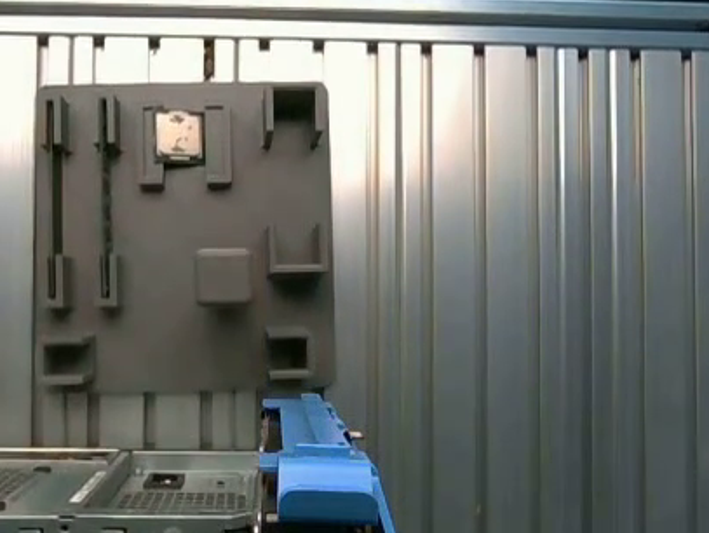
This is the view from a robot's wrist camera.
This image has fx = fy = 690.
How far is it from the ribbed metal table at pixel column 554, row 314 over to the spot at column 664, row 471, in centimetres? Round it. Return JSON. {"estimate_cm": 14}
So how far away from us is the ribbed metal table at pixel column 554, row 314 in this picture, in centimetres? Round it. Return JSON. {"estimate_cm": 52}
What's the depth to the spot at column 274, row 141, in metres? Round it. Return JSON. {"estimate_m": 0.49}
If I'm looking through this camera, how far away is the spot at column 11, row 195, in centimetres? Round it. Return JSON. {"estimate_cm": 47}
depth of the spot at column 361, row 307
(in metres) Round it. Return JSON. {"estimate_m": 0.50}
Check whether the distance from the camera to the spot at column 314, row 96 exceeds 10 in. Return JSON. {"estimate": true}
